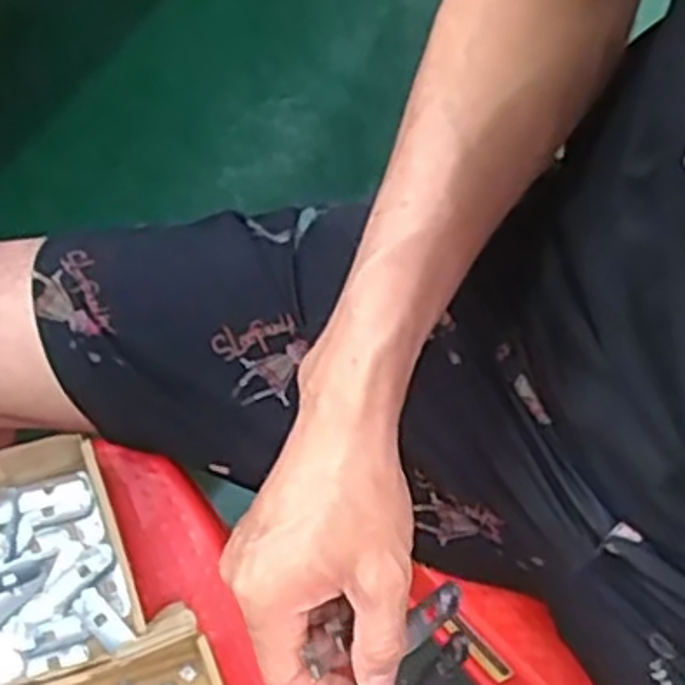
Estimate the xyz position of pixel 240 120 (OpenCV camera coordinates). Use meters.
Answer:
(-0.131, -0.276, 1.334)

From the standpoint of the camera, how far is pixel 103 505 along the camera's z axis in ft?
2.020

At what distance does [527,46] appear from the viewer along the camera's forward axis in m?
0.461

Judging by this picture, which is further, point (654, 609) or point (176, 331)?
point (176, 331)

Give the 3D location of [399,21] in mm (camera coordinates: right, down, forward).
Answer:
(71, -407, 1380)

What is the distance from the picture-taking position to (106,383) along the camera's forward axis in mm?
602

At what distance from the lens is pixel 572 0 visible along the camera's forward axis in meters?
0.462

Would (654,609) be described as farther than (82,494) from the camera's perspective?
No

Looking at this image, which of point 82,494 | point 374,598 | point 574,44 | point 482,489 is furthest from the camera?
point 82,494

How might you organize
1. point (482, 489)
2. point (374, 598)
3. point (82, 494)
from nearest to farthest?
point (374, 598) → point (482, 489) → point (82, 494)

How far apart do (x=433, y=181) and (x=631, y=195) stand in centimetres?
8.6

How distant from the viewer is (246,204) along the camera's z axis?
128.0cm

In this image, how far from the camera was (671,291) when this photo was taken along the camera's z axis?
435 mm

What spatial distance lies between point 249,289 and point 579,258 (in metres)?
0.186

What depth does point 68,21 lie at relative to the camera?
1425mm

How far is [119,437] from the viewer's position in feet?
2.086

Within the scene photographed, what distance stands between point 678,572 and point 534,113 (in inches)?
8.82

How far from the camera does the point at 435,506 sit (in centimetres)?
56.9

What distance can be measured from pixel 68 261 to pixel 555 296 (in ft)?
0.931

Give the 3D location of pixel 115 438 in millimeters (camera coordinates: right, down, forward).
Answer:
(-146, 63, 637)

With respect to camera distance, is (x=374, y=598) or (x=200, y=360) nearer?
(x=374, y=598)

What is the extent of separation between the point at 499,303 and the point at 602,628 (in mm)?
180

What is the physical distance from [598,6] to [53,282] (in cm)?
32.5
